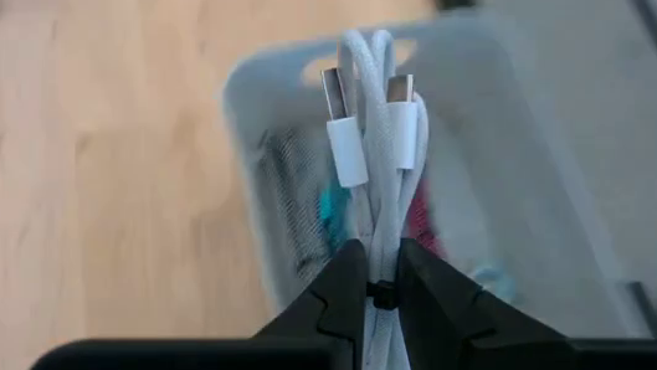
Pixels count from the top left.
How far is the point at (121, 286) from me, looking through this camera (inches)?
9.0
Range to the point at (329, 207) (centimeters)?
21.9
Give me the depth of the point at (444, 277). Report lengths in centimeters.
7.9
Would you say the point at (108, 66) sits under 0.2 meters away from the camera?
nope
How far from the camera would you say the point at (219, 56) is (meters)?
0.277
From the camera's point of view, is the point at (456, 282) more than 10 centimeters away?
nope
